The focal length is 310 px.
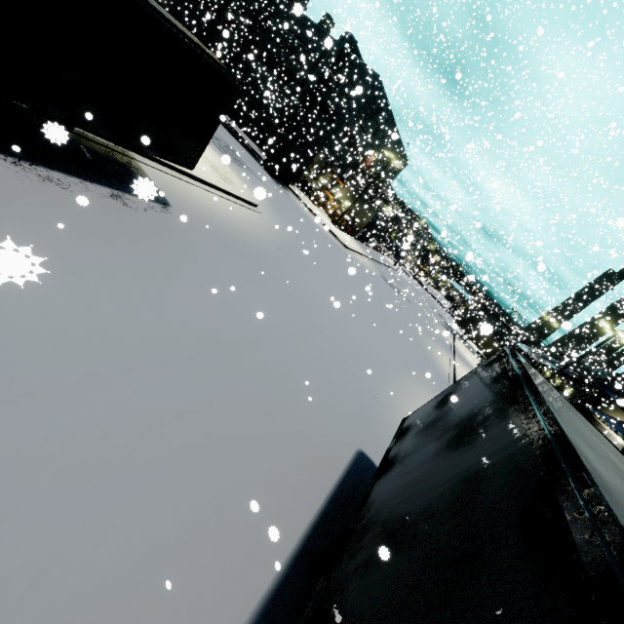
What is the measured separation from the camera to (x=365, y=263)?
1394 inches

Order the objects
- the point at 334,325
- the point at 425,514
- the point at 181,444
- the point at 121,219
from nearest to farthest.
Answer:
1. the point at 425,514
2. the point at 181,444
3. the point at 121,219
4. the point at 334,325

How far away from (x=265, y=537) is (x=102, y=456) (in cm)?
251

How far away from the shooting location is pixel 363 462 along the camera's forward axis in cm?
755

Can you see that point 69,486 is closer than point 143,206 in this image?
Yes

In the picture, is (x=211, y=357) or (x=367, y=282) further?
(x=367, y=282)

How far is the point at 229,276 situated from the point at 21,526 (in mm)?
7381

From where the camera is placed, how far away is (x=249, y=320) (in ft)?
28.0

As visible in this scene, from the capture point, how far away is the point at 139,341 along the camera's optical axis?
543cm

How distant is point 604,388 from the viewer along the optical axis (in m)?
36.5

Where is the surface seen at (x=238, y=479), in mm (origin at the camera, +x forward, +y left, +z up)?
(4879, 1151, -2615)

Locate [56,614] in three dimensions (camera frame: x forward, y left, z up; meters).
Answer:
(2.70, 2.22, -2.62)

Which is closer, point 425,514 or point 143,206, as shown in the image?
point 425,514

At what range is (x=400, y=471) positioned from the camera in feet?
14.8

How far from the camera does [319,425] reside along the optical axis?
290 inches

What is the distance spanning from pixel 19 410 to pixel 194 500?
2330 millimetres

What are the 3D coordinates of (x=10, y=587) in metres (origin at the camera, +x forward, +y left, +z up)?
(2.64, 2.55, -2.33)

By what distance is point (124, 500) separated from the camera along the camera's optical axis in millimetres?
3631

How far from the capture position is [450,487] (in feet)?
10.2

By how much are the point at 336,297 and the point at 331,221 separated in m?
24.2

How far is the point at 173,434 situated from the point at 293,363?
4.28 m

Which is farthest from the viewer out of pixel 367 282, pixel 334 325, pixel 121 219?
pixel 367 282

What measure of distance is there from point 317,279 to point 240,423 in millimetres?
11528
